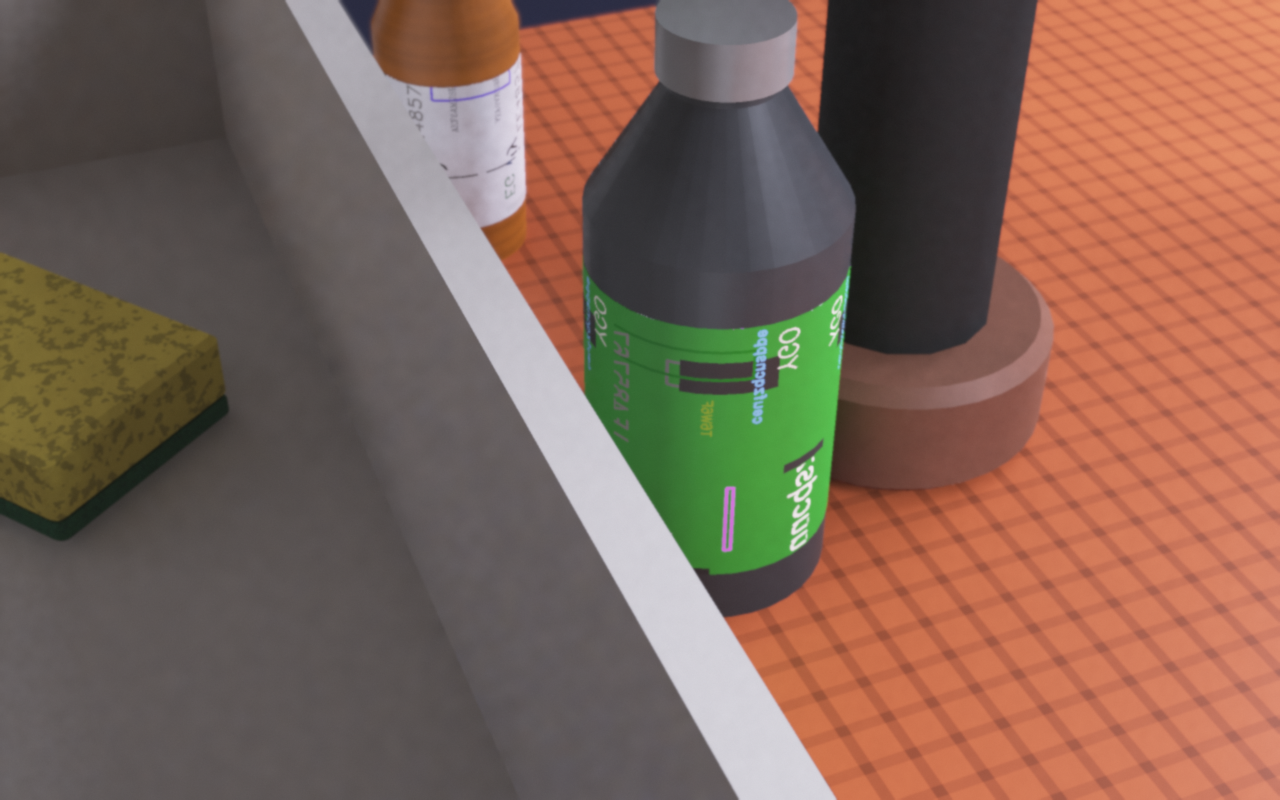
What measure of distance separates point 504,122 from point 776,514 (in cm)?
17.7

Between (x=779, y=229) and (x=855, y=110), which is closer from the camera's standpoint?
(x=779, y=229)

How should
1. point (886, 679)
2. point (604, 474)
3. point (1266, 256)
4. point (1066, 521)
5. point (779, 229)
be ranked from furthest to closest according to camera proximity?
point (1266, 256) → point (1066, 521) → point (886, 679) → point (779, 229) → point (604, 474)

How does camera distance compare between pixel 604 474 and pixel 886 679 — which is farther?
pixel 886 679

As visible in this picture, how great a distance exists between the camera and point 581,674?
0.988 ft

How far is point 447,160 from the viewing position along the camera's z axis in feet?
1.728

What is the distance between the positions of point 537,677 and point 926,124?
0.557ft

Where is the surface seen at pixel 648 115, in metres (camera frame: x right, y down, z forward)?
(0.002, -0.061, 0.373)

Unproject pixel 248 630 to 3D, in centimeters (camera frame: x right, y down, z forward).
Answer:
(-9.5, 5.6, 42.1)

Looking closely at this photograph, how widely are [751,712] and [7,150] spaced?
42.8cm

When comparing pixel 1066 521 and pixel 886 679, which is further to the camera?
pixel 1066 521

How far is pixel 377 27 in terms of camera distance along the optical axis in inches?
20.23

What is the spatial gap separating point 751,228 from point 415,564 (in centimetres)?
13.4

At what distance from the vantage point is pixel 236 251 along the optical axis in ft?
1.816

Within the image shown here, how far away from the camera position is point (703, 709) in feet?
0.808

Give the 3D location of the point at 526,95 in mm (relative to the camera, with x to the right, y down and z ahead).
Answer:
(-42, -113, 645)

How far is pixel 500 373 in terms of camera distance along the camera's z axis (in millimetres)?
309

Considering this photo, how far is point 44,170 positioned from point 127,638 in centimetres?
23.5

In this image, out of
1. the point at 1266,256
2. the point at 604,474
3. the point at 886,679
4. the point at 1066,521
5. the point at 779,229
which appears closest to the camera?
the point at 604,474

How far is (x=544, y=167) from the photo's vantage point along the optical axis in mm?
603

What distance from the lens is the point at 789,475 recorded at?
1.340ft

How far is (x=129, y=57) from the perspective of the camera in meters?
0.582

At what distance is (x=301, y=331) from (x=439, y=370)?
17.5 centimetres
